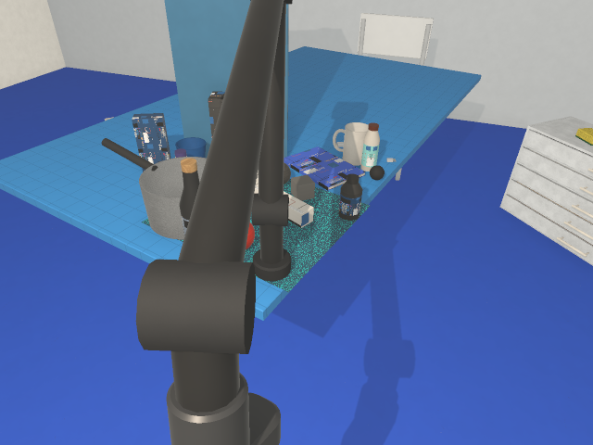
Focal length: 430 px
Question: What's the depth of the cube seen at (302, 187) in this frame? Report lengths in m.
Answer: Around 1.1m

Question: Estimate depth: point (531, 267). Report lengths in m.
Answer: Around 2.0m

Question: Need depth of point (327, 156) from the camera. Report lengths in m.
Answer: Around 1.3m

